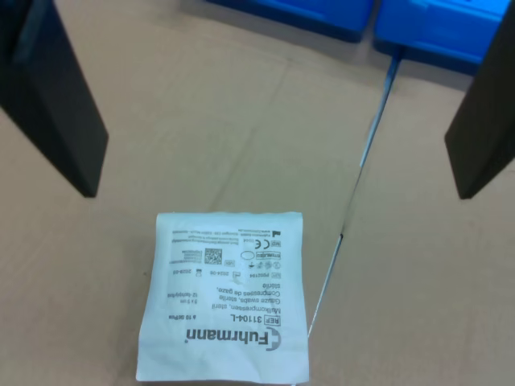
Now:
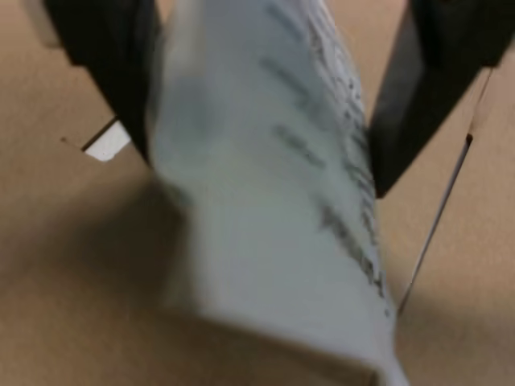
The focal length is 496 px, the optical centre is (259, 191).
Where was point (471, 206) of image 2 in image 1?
[341, 276]
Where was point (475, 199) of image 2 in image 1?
[343, 271]
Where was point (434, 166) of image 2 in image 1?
[323, 257]
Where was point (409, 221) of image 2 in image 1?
[311, 289]
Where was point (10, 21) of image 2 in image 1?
[101, 210]
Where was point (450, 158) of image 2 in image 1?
[331, 250]
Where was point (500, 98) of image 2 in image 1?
[357, 209]
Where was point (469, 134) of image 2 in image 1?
[341, 235]
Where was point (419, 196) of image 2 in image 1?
[316, 275]
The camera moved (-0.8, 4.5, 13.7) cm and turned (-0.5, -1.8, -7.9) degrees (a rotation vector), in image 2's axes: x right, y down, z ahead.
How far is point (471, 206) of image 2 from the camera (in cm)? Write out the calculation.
Match in image 1: (341, 276)
Lens distortion: small
Corrected for the turn = (341, 276) rotated by (0.5, 1.8, 7.9) degrees = (345, 284)
Shift in x = 345 - 471 = -126 px
Pixels from centre = 345 - 259 = 86 px
Depth = (focal length * move right - pixels from centre * move ahead) / shift = (496 * (-0.8) - 86 * 13.7) / (-126) = (-396.8 - 1178.2) / (-126) = -1575 / (-126) = 12.5 cm
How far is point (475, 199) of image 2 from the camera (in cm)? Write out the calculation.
Match in image 1: (343, 271)
Lens distortion: small
Corrected for the turn = (343, 271) rotated by (0.5, 1.8, 7.9) degrees = (347, 279)
Shift in x = 347 - 475 = -128 px
Pixels from centre = 347 - 259 = 88 px
Depth = (focal length * move right - pixels from centre * move ahead) / shift = (496 * (-0.8) - 88 * 13.7) / (-128) = (-396.8 - 1205.6) / (-128) = -1602.4 / (-128) = 12.5 cm
